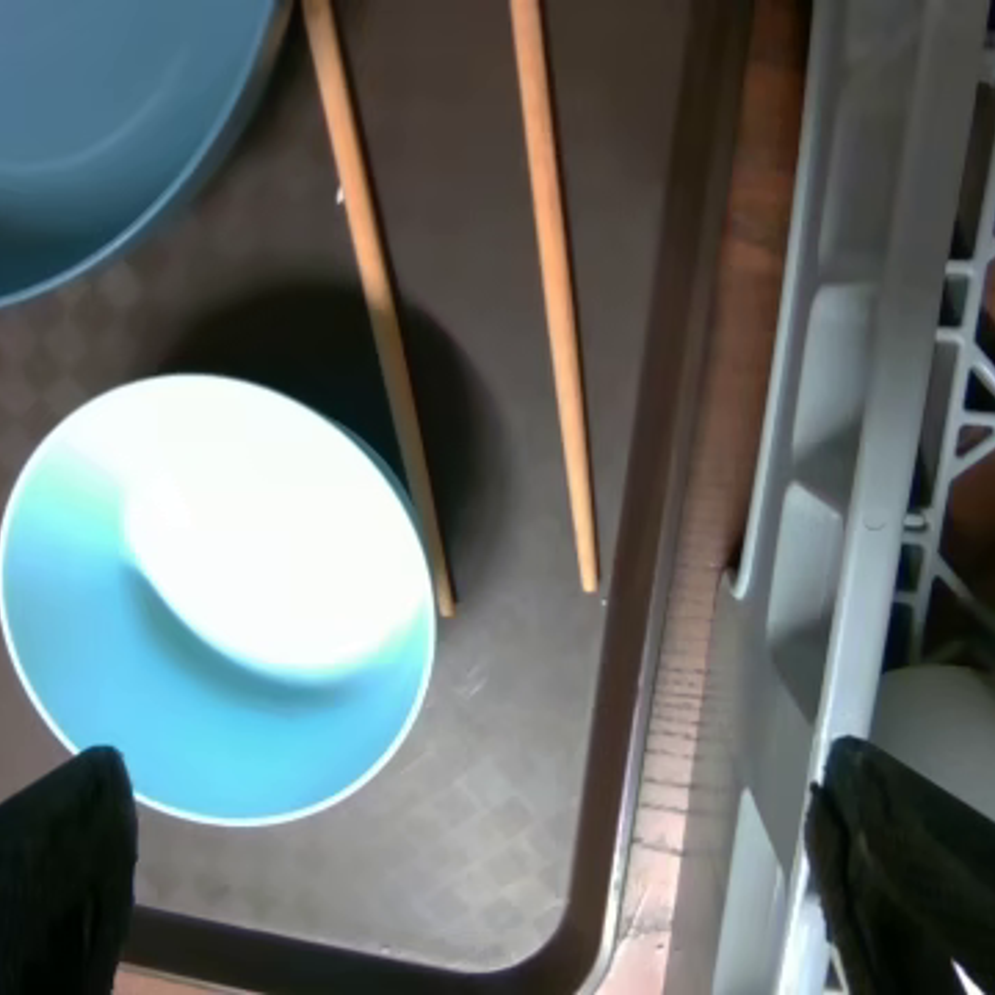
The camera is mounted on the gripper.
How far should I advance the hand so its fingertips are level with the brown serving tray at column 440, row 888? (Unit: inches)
5.3 in.
